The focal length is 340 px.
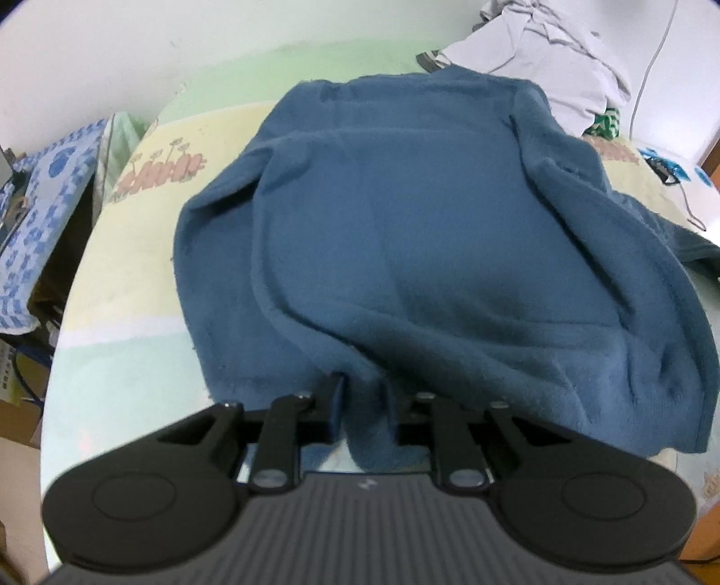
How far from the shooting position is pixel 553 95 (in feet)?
1.182

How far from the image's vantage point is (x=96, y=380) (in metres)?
0.195

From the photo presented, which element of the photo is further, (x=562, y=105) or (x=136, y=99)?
(x=136, y=99)

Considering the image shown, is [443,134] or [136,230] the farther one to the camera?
[443,134]

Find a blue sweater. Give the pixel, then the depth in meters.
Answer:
(428, 234), 0.257 meters

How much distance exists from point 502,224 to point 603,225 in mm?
94

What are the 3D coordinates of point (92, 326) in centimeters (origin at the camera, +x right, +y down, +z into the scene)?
(-24.1, 2.2, 21.7)

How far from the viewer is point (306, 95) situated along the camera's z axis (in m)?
0.333

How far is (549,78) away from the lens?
1.192 ft

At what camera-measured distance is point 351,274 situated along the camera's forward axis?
23.5 cm

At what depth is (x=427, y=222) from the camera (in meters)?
0.264

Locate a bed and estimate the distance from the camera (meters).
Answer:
[113, 315], 0.223 meters

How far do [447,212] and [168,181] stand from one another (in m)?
0.293

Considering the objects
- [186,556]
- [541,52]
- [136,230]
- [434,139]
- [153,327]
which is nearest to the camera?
[186,556]

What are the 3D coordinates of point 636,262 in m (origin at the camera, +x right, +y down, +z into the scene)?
(0.222, -0.032, 0.214)

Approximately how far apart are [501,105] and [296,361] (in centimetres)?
40.7

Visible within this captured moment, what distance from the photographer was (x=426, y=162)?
0.991 feet

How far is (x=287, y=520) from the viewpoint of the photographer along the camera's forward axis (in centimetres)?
4.8

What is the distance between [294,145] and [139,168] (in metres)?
0.218
